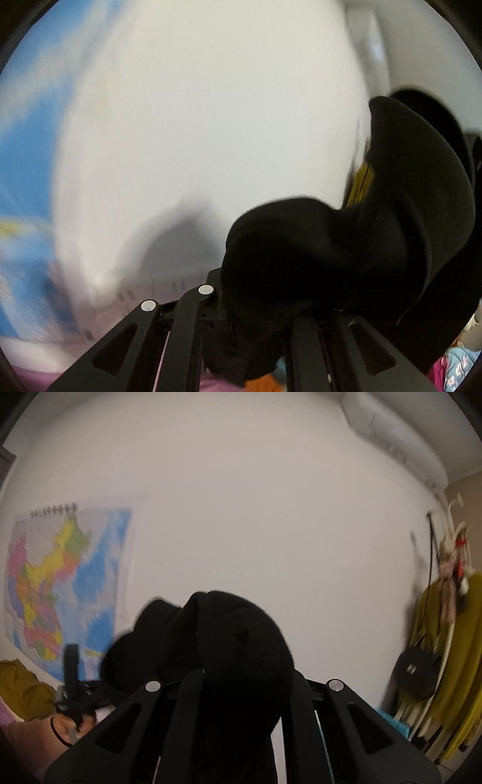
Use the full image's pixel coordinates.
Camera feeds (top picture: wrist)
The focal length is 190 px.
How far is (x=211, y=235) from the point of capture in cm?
30.5

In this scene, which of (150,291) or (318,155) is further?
(318,155)

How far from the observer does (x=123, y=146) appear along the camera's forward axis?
0.17 m

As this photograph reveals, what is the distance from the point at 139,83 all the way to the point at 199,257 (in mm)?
274

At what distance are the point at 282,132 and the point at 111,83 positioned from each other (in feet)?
1.00

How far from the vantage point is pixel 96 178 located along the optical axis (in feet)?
0.51

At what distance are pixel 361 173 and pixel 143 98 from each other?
0.85 meters

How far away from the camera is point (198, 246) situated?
291 millimetres

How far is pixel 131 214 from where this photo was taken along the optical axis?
0.20 meters

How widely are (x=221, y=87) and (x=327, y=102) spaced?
0.38 meters

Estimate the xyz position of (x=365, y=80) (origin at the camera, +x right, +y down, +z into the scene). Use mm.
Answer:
(725, -727, 696)

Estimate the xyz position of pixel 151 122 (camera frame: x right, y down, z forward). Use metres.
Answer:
(-0.103, -0.097, 0.179)

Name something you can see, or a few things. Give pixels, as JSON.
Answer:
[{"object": "black garment", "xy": [346, 247]}, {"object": "pink bed cover", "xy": [32, 378]}]

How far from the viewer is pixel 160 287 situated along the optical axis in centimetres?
25.6

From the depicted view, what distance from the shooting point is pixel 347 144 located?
2.034ft

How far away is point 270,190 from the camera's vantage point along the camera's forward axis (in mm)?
375

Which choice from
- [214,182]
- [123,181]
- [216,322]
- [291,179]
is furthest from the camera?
[291,179]

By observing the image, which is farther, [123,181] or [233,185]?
[233,185]
